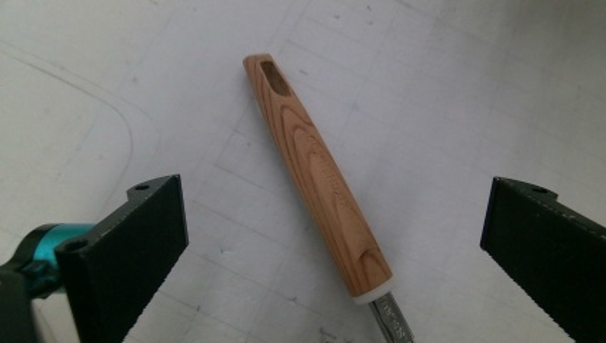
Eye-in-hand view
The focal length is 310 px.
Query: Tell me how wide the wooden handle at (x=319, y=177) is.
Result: around 2.0 cm
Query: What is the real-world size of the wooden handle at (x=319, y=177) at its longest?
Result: around 12.0 cm
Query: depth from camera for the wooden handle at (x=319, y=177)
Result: around 12.9 cm
